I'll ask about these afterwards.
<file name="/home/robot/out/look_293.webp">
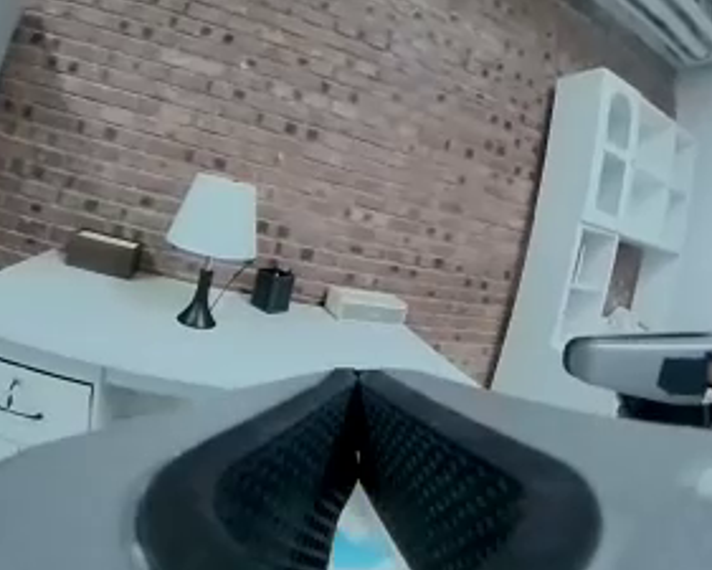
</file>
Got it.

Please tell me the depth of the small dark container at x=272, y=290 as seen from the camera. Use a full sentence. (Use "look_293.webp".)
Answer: The scene depth at the small dark container at x=272, y=290 is 112 centimetres.
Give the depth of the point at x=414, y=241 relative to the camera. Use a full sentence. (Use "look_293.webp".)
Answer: The point at x=414, y=241 appears at a camera distance of 147 centimetres.
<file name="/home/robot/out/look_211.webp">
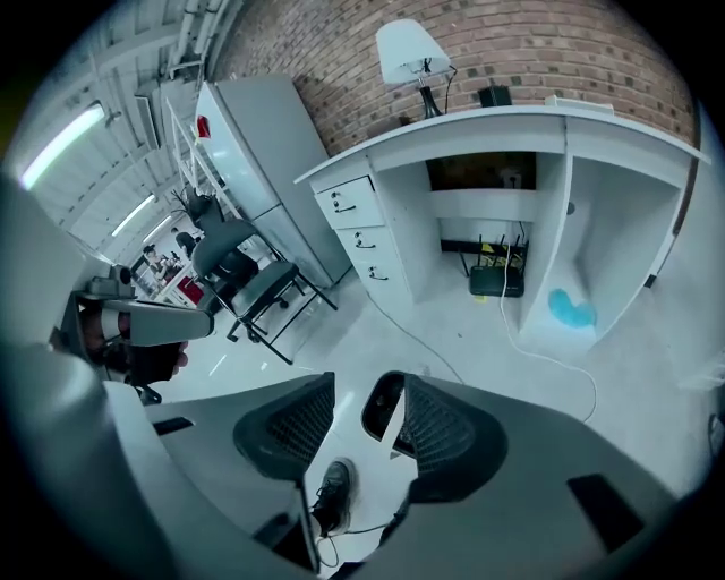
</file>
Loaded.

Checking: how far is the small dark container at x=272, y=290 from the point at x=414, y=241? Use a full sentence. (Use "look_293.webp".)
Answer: The small dark container at x=272, y=290 and the point at x=414, y=241 are 61 centimetres apart.
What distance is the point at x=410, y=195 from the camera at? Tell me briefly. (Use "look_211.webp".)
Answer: The depth of the point at x=410, y=195 is 65 centimetres.
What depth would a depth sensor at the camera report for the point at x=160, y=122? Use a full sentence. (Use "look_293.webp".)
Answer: The camera sees the point at x=160, y=122 at a depth of 104 centimetres.
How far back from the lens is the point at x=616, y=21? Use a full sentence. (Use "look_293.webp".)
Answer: The distance between the lens and the point at x=616, y=21 is 161 centimetres.
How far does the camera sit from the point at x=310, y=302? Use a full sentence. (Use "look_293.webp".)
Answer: Along the camera's viewing axis, the point at x=310, y=302 is 138 centimetres out.
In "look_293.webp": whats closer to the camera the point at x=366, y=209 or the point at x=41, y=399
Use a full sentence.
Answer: Comparing how far the point at x=366, y=209 and the point at x=41, y=399 are from the camera, the nearer is the point at x=41, y=399.
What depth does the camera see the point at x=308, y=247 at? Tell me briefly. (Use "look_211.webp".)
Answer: The scene depth at the point at x=308, y=247 is 102 centimetres.
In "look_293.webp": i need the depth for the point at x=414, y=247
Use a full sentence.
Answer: The point at x=414, y=247 lies at roughly 147 centimetres from the camera.
